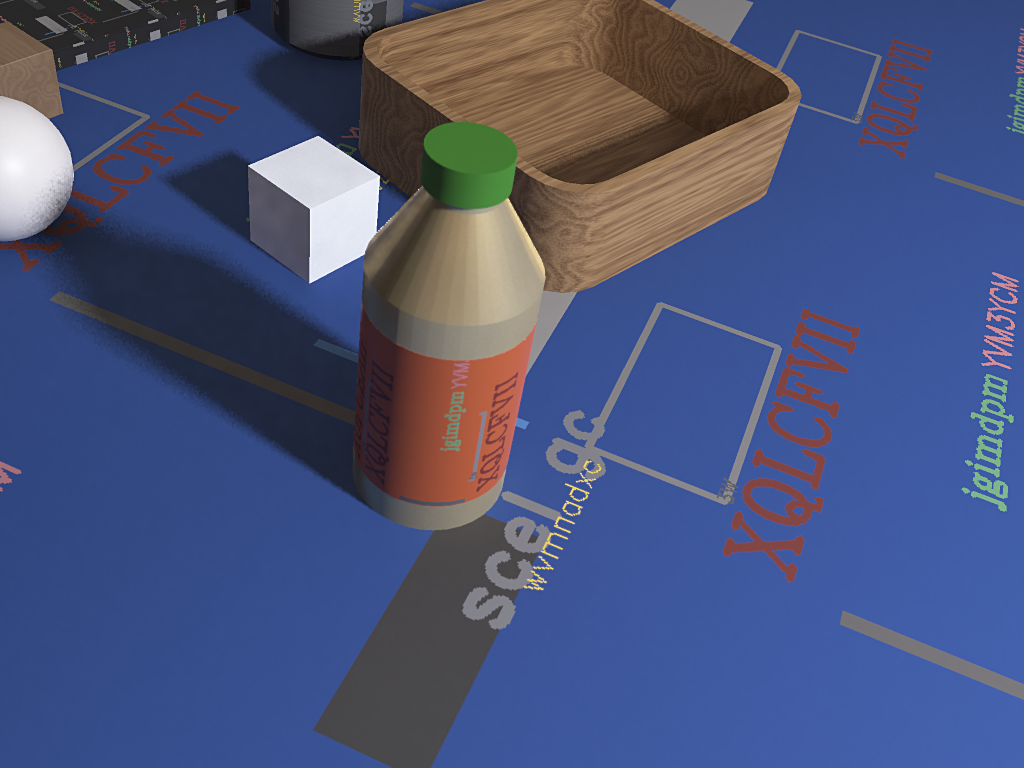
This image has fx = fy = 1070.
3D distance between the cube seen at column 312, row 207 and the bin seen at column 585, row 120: 0.234 meters.
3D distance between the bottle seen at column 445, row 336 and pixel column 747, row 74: 0.360 meters.
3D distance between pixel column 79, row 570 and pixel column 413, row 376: 0.144 meters.
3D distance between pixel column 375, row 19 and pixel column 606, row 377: 0.304 meters.
